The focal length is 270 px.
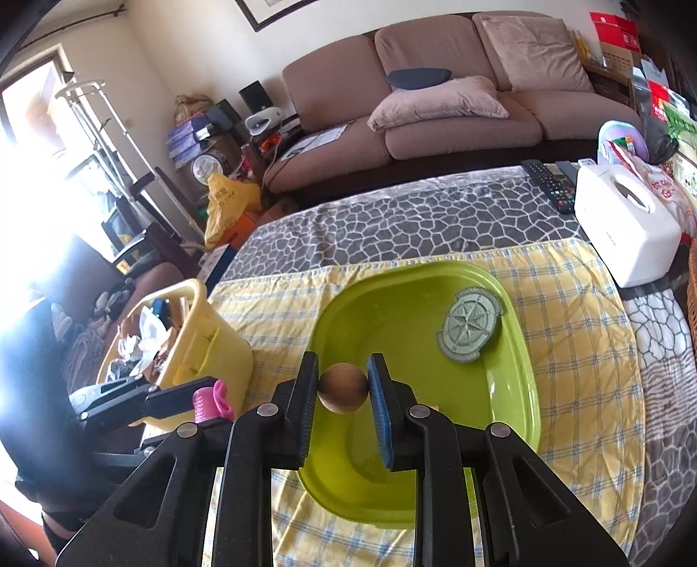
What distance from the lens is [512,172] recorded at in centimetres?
43.8

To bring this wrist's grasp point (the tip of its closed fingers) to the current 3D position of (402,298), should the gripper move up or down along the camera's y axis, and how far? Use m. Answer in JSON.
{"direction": "up", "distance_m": 0.026}

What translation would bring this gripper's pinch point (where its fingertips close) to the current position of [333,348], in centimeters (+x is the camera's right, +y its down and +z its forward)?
(-1.1, 3.4, 18.9)

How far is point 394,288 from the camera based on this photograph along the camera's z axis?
0.329 meters

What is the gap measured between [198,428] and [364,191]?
3.769 feet

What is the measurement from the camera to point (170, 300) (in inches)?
13.53

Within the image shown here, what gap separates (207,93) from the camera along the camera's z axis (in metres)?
1.445

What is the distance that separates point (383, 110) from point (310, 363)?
3.411 ft

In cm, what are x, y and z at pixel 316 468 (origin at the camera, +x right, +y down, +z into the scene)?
(-2.4, 16.9, 21.4)

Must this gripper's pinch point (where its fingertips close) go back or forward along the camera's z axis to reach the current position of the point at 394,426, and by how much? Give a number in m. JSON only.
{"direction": "back", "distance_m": 0.057}

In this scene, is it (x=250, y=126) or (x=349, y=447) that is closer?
(x=349, y=447)

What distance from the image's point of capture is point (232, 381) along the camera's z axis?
0.312 meters

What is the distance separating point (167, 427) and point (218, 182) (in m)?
1.035

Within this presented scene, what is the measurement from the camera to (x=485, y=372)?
24.3 cm

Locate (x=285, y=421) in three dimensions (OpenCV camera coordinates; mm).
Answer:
(-18, 41, 75)

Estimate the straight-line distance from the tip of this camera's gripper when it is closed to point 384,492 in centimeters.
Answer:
17.4

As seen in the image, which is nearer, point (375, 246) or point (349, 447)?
point (349, 447)

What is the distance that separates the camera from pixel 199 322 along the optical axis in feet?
0.867

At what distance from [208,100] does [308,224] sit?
1.825m

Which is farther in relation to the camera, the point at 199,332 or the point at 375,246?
the point at 375,246

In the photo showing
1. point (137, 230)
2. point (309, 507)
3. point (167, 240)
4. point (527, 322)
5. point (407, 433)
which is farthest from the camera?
point (137, 230)

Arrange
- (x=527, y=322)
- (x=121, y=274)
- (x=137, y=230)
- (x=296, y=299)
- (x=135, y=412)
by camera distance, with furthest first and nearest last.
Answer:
(x=121, y=274)
(x=137, y=230)
(x=296, y=299)
(x=527, y=322)
(x=135, y=412)

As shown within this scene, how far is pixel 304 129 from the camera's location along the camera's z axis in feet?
4.712

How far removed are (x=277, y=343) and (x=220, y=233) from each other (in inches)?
38.16

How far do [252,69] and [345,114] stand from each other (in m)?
0.823

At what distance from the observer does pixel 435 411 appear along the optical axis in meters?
0.076

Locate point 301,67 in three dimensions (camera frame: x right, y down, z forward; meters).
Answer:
(-0.246, -1.337, 1.193)
